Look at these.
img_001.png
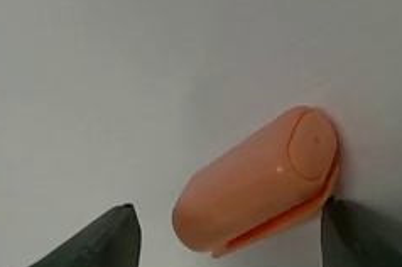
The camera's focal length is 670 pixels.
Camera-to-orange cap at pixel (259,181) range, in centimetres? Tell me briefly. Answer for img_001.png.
Roughly 14.0 cm from the viewpoint.
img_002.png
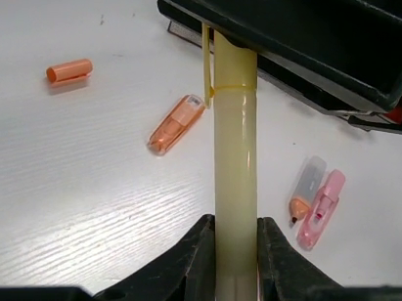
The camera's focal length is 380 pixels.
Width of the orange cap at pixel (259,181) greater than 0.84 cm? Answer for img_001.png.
Yes.
